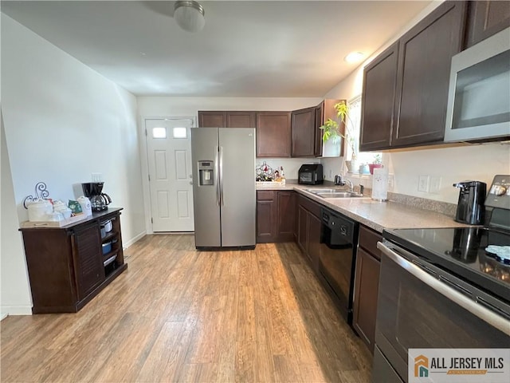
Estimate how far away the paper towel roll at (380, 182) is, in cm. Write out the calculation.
Endpoints: (380, 167), (379, 201)
Actual span ≈ 31.3 cm
Span in the image = √((380 − 379)² + (201 − 167)²) = 34 px
Focal length ≈ 210 px
Depth = focal length × actual span / span in the image = 210 × 31.3 / 34 = 193.3 cm
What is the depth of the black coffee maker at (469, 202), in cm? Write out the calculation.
Endpoints: (470, 181), (470, 224)
Actual span ≈ 24.5 cm
Span in the image = 224 − 181 = 43 px
Depth = focal length × actual span / span in the image = 210 × 24.5 / 43 = 119.7 cm
